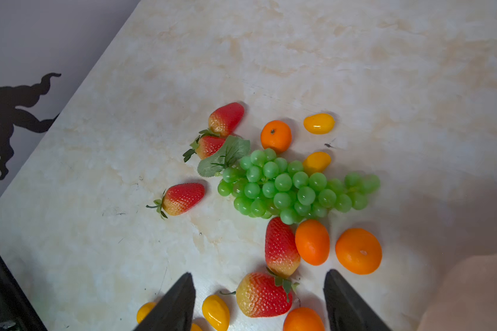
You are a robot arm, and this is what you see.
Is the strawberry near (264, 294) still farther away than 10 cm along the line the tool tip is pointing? no
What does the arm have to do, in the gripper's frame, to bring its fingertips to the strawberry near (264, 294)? right 0.3 cm / down 11.8 cm / forward 7.3 cm
